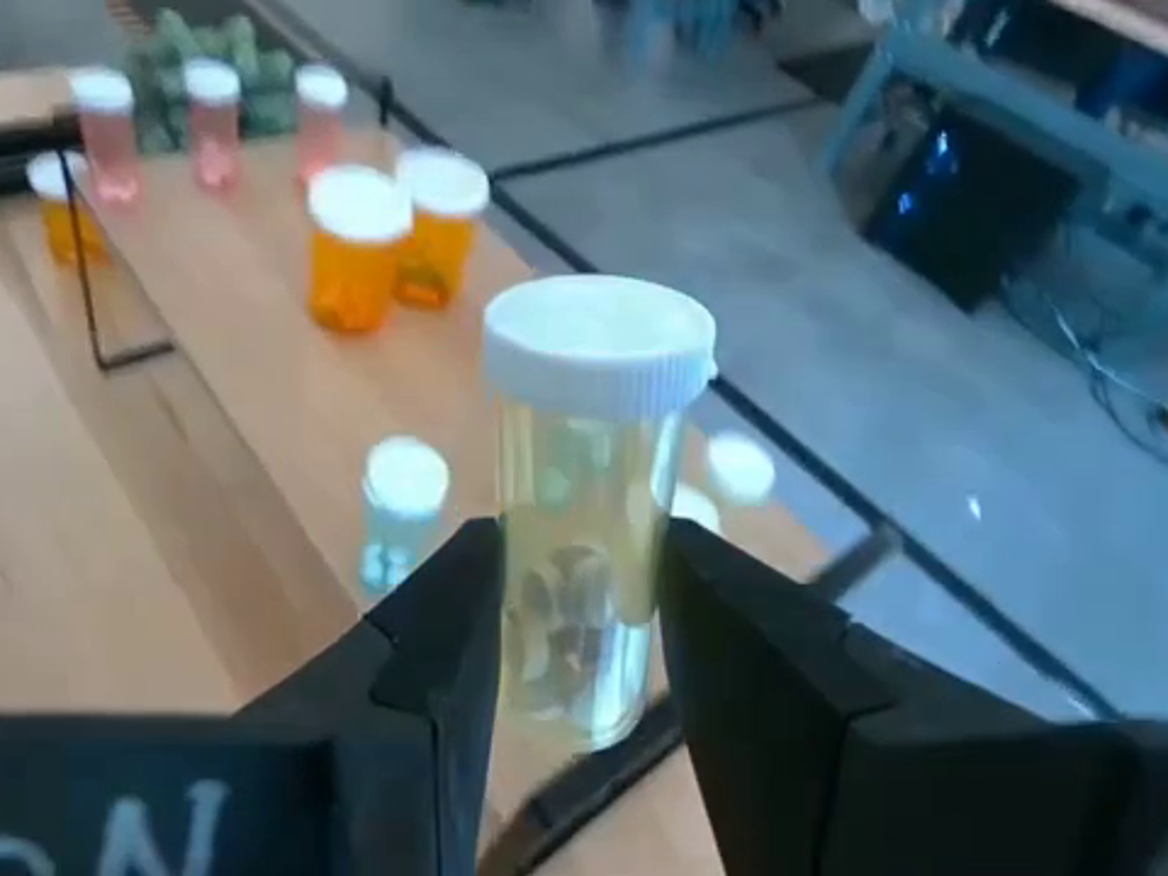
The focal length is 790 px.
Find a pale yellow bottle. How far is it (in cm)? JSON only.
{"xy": [585, 526], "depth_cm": 10.0}
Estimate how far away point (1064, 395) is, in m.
2.309
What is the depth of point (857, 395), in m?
2.074
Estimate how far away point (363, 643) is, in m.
0.072
